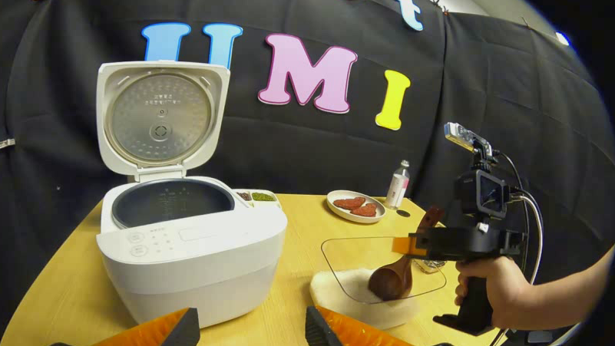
1. Depth reading at pixel (233, 145) (meters)? Roughly is fine.
In camera coordinates, pixel (233, 145) has a depth of 0.78 metres.
2. Which would the camera see as farther away: pixel (54, 260) or pixel (91, 73)?
Out of pixel (54, 260) and pixel (91, 73), the one further from the camera is pixel (91, 73).
3. Is pixel (173, 204) set back farther from the camera than pixel (180, 276)? Return a boolean.
True
4. Depth comparison between pixel (312, 209) and pixel (222, 243): which is farther?
Ranking pixel (312, 209) and pixel (222, 243) by depth, the farther comes out as pixel (312, 209).
5. Find the real distance, not the image one, between pixel (54, 260) and pixel (233, 145). Measure in meters. Roughly is fine.
The direct distance between pixel (54, 260) and pixel (233, 145) works out to 0.65 metres.
6. Straight-line distance, pixel (312, 209) to pixel (91, 73) (meters)? Roughly is fine.
The 3D distance between pixel (312, 209) and pixel (91, 73) comes to 0.89 metres.
7. Pixel (180, 276) from pixel (222, 243), distance (meters)? Roughly is fine.
The straight-line distance between pixel (180, 276) and pixel (222, 243) is 0.06 metres.
